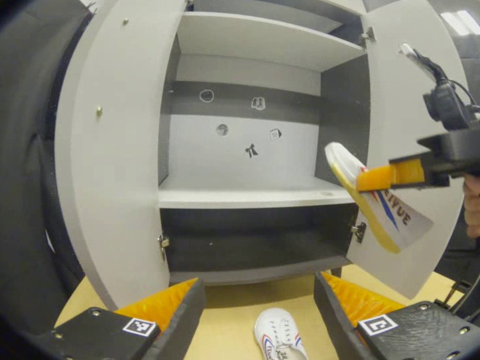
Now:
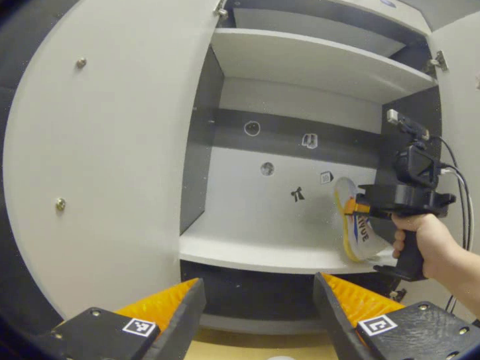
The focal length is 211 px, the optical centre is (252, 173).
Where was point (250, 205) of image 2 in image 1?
[210, 164]
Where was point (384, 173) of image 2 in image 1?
[325, 128]
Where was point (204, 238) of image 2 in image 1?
[177, 190]
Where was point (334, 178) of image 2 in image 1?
[282, 134]
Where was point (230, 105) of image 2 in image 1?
[186, 77]
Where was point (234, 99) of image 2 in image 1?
[189, 72]
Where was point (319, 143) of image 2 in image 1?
[266, 105]
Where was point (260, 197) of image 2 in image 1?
[219, 156]
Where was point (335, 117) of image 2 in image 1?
[279, 83]
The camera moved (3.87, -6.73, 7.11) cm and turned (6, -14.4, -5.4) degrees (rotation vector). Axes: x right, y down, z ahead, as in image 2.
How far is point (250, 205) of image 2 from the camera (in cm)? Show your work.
Same point in image 1: (210, 164)
Lens distortion: too large to triangulate
Depth ≈ 55.2 cm
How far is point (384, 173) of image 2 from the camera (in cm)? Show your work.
Same point in image 1: (325, 128)
Lens distortion: too large to triangulate
Depth ≈ 49.7 cm
